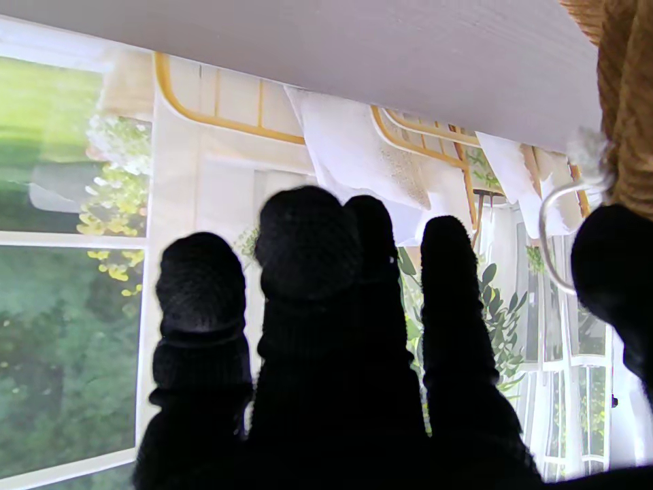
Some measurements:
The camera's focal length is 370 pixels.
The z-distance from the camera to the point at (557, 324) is 30.5in.
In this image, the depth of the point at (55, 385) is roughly 14.3in.
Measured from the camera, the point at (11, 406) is 13.6in away.
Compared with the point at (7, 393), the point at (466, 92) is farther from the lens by 4.3in.
